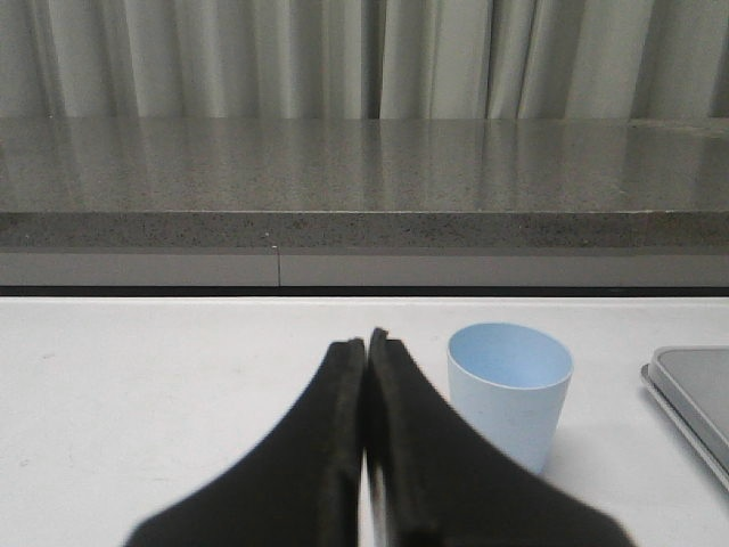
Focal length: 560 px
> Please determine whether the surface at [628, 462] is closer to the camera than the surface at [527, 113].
Yep
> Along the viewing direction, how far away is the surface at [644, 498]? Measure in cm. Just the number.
34.4
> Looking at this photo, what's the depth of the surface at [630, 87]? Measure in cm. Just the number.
112.8
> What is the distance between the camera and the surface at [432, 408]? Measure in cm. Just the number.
9.0
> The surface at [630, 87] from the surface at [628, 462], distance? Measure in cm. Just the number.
95.5
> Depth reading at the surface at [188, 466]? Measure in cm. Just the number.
36.9
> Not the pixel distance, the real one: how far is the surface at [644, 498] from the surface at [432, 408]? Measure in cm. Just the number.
32.6
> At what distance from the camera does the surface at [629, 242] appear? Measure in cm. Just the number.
56.7
